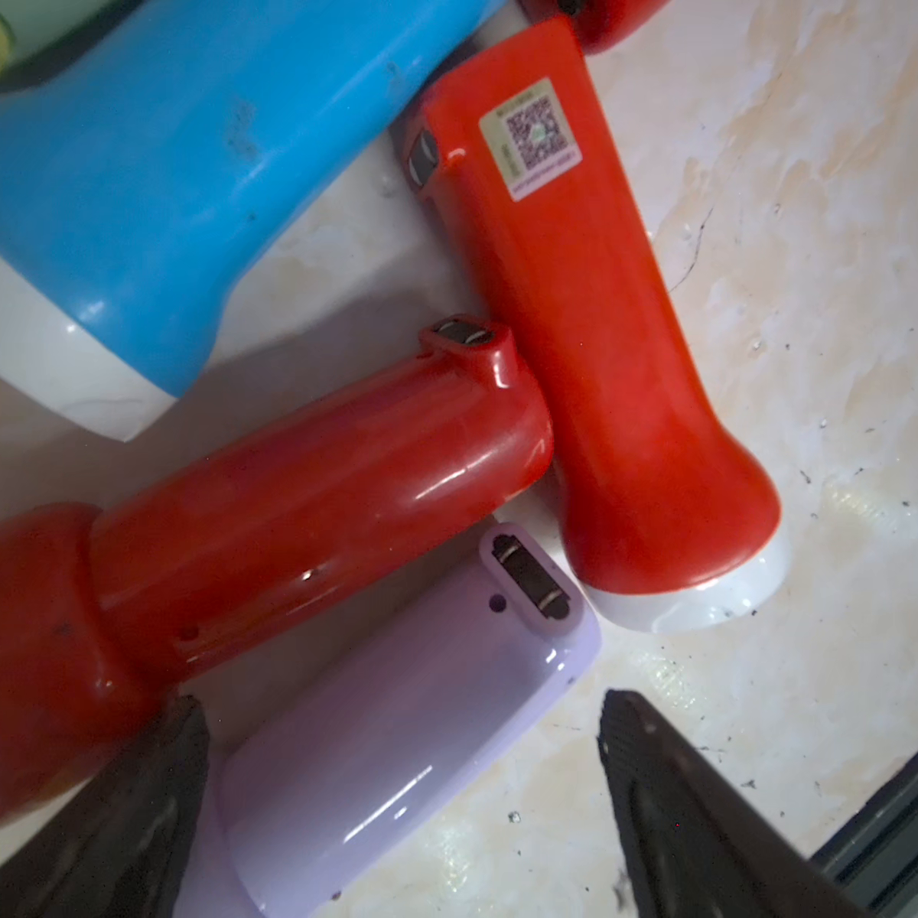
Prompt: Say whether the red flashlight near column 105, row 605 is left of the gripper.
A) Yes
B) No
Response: A

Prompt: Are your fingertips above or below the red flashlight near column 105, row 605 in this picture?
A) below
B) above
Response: A

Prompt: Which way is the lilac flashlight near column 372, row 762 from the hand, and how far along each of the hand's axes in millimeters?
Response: left: 5 millimeters, down: 10 millimeters, forward: 1 millimeter

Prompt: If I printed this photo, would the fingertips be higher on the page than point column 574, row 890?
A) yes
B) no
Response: A

